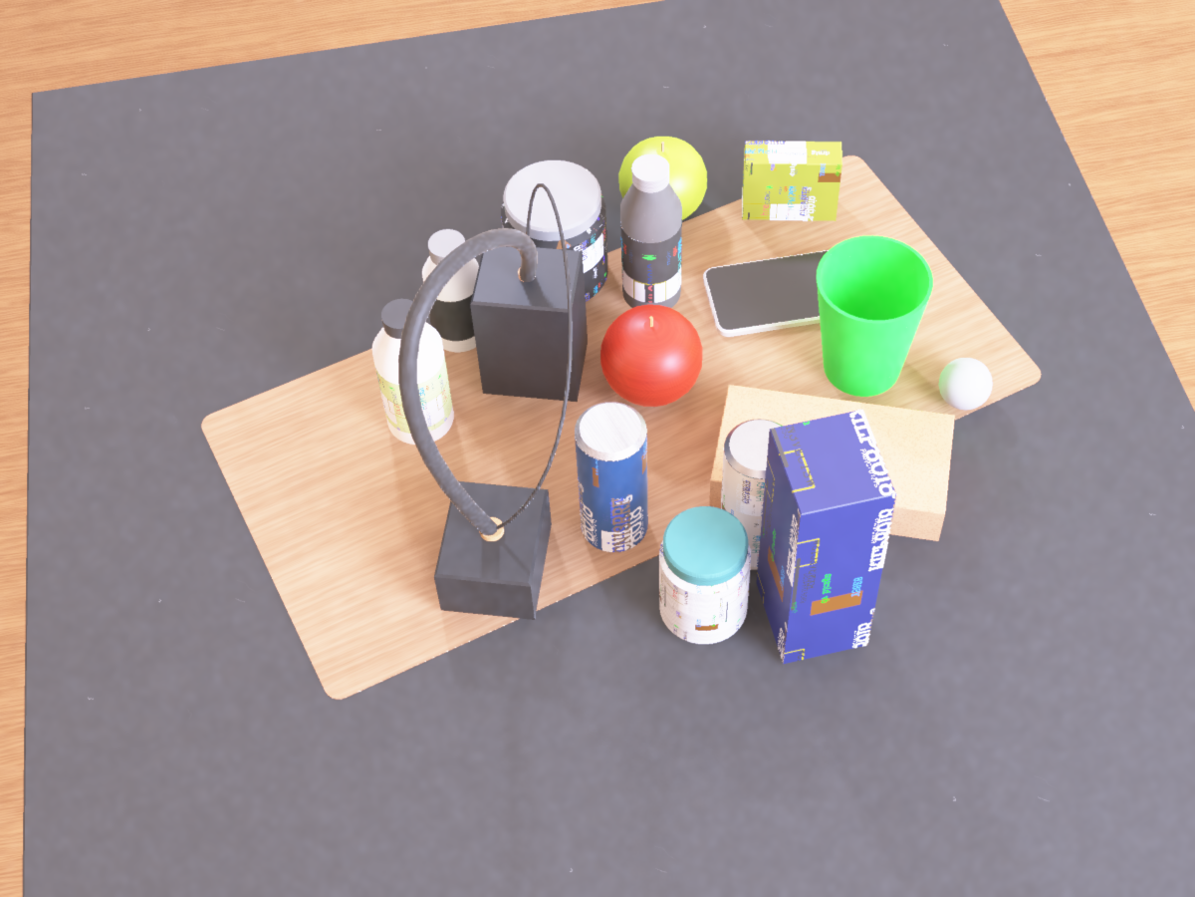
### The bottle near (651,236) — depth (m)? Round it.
I'd estimate 1.4 m.

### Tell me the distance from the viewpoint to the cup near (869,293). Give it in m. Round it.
The depth is 1.4 m.

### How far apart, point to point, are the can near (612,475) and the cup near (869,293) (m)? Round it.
Somewhere around 0.3 m.

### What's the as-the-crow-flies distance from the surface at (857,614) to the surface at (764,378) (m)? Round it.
That's roughly 0.3 m.

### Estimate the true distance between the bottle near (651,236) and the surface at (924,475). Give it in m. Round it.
About 0.3 m, straight-line.

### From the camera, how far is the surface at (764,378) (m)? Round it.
Approximately 1.5 m.

